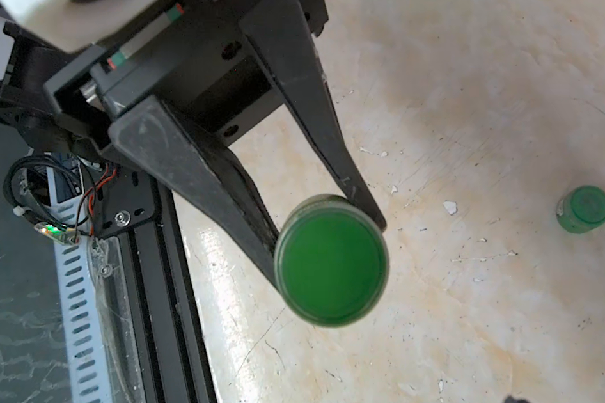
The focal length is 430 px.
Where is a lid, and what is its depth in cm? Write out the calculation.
Pixel: (329, 247)
Edges: (275, 262), (387, 262)
Size in pixels = 387 - 275 = 112 px
Actual size: about 3.2 cm
Depth = focal length * actual size / size in pixels = 430 * 3.2 / 112 = 12.3 cm
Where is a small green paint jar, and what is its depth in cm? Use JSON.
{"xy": [585, 206], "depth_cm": 35.8}
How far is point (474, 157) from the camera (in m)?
0.419
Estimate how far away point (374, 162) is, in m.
0.431
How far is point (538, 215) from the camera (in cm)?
39.5
